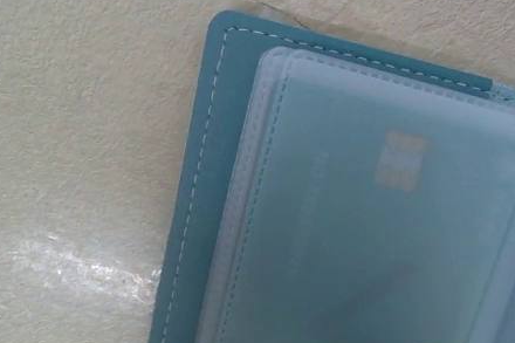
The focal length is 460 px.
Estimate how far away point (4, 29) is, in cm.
9.5
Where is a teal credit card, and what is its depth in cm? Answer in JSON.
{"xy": [386, 184], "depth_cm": 9.6}
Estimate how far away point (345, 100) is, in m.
0.09
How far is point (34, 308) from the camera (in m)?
0.11
